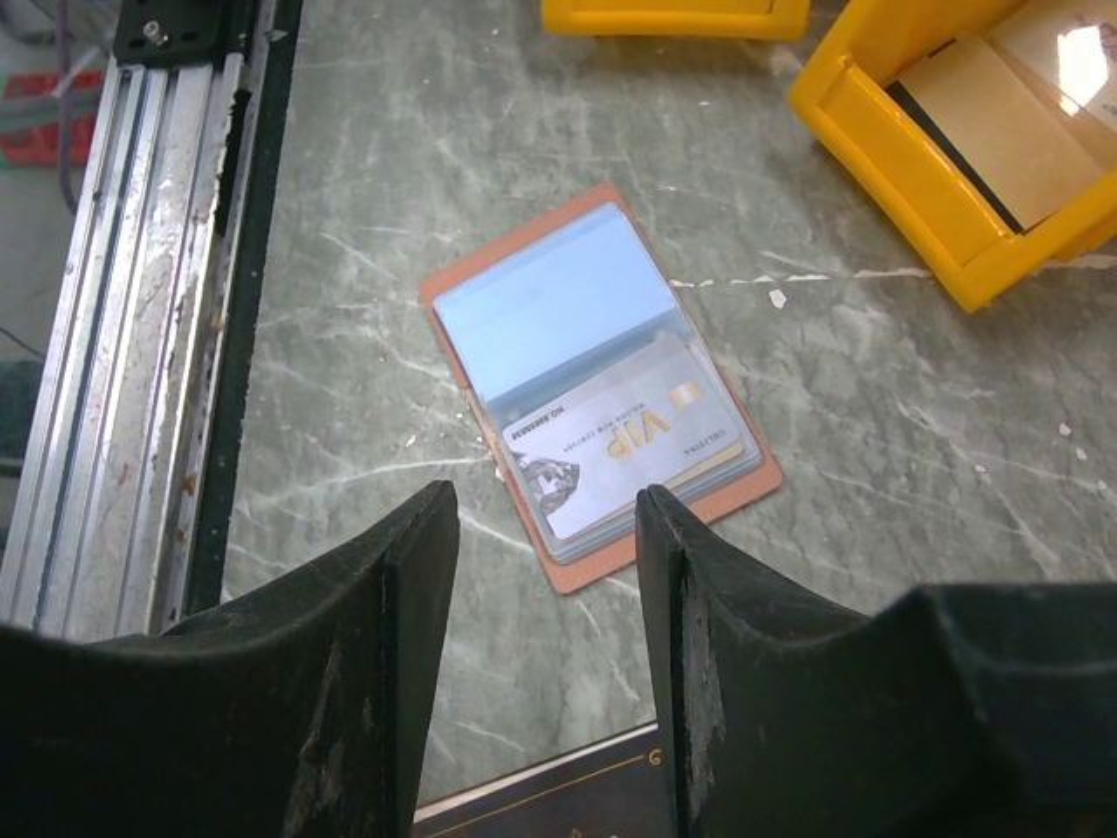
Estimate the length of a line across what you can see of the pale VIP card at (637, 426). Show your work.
Real span ≈ 8.6 cm
Edge pixels: (528, 489), (708, 386)
Apparent span = √((708 − 528)² + (489 − 386)²) = 207 px
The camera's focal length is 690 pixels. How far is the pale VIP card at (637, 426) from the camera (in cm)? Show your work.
Depth = focal length × real span ÷ apparent span = 690 × 8.6 ÷ 207 = 28.7 cm
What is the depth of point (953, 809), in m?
0.04
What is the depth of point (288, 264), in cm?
35.1
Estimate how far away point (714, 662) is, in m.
0.07
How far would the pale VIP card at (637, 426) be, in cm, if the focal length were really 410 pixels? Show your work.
Depth = focal length × real span ÷ apparent span = 410 × 8.6 ÷ 207 = 17.0 cm
